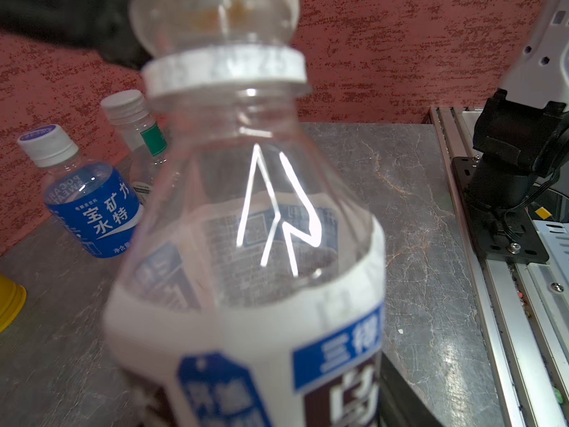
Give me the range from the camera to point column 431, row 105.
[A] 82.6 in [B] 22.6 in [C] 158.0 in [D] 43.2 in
B

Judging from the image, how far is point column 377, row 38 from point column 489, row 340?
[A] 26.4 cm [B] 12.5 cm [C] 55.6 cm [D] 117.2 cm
C

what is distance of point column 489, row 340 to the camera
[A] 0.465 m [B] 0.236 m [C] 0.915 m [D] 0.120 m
B

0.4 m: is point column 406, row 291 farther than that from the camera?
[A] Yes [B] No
B

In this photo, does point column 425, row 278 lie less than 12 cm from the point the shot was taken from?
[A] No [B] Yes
A

